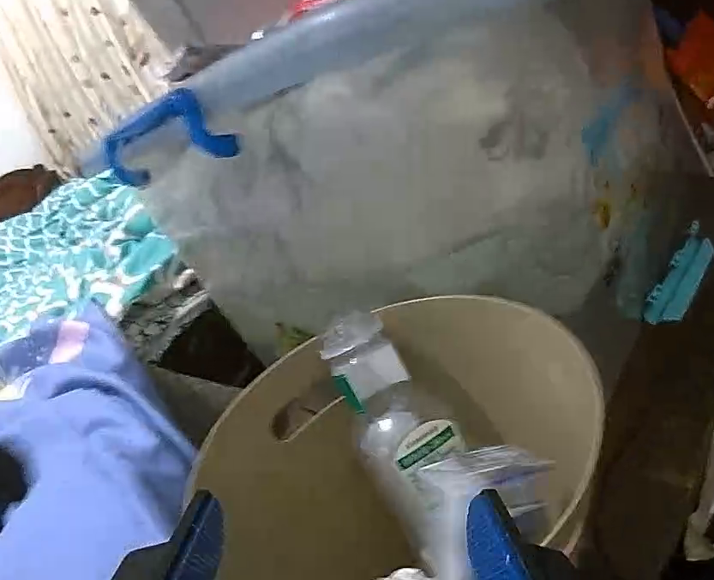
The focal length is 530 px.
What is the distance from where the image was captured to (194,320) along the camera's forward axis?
60.1cm

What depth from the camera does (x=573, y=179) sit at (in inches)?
12.31

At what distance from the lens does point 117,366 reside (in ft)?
1.44

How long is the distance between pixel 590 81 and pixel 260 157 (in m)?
0.23

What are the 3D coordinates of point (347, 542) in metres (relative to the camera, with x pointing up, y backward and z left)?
(-0.172, -0.333, 0.006)

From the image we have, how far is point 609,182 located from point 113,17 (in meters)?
1.52

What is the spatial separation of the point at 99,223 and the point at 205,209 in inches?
39.87

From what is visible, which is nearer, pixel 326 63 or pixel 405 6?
pixel 405 6

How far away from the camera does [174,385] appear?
21.54 inches

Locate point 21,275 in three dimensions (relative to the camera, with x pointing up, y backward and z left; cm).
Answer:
(9.6, -159.2, 116.8)

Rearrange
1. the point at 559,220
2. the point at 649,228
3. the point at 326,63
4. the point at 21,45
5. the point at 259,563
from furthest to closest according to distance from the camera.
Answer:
the point at 21,45
the point at 649,228
the point at 559,220
the point at 259,563
the point at 326,63

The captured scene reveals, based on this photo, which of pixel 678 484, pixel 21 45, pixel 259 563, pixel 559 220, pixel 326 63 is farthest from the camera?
pixel 21 45

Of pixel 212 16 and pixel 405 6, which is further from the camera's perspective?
pixel 212 16

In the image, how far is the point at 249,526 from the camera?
283mm

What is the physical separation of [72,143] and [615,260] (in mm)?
2303

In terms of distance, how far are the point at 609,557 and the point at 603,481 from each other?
71 millimetres

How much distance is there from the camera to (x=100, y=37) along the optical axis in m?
1.39

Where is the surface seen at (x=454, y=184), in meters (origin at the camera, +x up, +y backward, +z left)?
(0.057, -0.278, -0.052)

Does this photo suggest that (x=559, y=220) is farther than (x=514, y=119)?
Yes

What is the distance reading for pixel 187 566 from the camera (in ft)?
0.28

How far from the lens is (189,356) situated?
0.60 meters

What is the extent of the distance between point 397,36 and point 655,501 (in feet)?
1.25

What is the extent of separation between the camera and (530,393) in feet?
0.92
